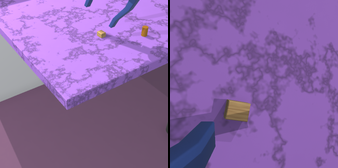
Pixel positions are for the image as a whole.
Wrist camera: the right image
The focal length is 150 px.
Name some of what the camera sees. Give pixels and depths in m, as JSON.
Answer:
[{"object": "block", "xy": [237, 110], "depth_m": 0.133}]

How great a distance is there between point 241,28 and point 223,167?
0.435 feet

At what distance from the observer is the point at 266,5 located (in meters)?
0.160

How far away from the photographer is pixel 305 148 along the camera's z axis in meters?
0.169

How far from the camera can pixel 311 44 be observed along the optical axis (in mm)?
176

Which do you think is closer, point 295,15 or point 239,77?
point 239,77

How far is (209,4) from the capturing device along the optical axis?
142mm

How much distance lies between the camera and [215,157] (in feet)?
0.461

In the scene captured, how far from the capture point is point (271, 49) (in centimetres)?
16.0

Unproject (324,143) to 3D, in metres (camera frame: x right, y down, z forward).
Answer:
(0.082, 0.069, 0.177)

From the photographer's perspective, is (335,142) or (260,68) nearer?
(260,68)

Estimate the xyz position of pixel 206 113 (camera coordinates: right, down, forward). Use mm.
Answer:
(-43, 27, 139)

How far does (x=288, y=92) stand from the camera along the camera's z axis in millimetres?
165

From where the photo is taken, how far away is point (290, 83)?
0.166 m

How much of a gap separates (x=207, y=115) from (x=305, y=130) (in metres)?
0.106

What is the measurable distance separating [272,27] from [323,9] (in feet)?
0.235
